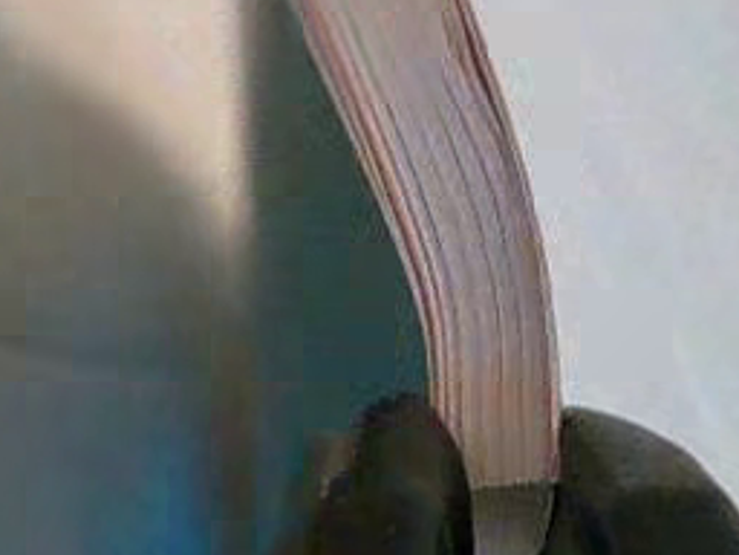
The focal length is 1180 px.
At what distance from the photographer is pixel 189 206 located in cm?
26.2

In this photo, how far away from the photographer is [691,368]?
0.499 m

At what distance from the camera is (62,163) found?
9.35 inches

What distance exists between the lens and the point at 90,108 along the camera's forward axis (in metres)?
0.251

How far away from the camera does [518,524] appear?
0.305 ft

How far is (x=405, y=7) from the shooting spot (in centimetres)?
9.6

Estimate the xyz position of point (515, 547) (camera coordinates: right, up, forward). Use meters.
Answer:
(0.012, -0.022, 0.094)

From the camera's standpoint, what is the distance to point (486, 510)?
0.093m

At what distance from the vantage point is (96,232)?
23.8 cm

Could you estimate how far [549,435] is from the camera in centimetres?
9.2
